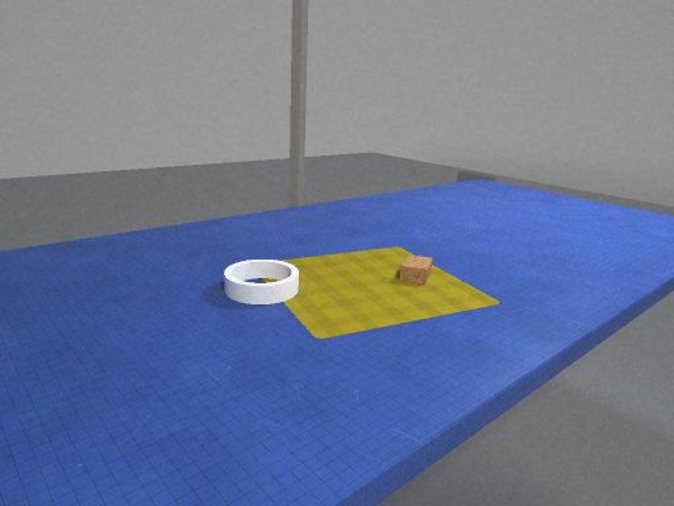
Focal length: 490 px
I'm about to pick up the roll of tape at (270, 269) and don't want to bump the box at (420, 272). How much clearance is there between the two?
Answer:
14 centimeters
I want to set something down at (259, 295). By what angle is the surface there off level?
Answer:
90°
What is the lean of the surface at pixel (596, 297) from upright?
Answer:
90°
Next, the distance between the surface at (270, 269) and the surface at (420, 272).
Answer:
20 centimeters
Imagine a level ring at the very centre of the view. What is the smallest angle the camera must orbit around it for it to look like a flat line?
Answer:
19°
